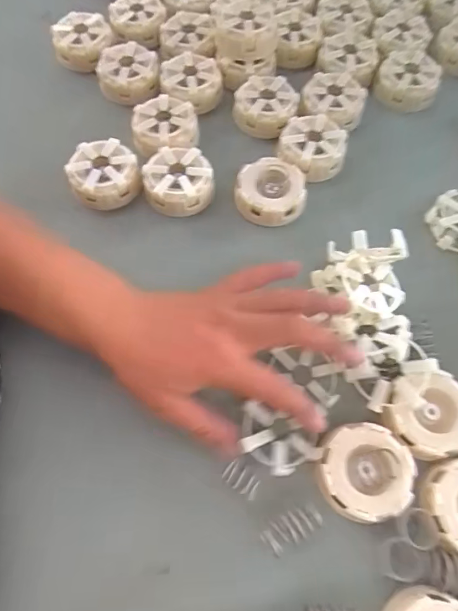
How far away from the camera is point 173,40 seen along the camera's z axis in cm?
44.1

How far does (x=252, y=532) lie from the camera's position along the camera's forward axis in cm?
28.9

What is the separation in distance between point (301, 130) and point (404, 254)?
149mm

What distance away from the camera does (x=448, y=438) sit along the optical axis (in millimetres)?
296

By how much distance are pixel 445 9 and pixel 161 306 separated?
439mm

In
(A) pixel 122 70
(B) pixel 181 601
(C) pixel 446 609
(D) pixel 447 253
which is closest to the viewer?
(C) pixel 446 609

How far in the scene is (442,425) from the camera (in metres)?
0.31

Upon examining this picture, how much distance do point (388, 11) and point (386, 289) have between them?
1.044 ft

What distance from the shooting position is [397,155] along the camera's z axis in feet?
1.34

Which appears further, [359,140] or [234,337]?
[359,140]

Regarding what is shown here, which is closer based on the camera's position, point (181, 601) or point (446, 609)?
point (446, 609)

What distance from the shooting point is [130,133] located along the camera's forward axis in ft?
1.32

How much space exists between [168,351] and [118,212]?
0.17 meters

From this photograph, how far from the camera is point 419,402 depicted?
11.60 inches

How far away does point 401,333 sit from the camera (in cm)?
31.2

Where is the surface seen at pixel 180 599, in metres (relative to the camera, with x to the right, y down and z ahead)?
(-0.031, 0.190, 0.279)

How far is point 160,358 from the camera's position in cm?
28.7

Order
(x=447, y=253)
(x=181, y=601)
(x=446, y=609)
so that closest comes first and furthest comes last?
(x=446, y=609)
(x=181, y=601)
(x=447, y=253)

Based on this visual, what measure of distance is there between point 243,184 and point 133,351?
0.594ft

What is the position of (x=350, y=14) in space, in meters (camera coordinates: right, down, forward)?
(0.124, -0.297, 0.440)

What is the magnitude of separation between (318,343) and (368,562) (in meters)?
0.15

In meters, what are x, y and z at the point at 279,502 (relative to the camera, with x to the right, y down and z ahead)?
(0.034, 0.134, 0.293)

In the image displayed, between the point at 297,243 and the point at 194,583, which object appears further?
the point at 297,243
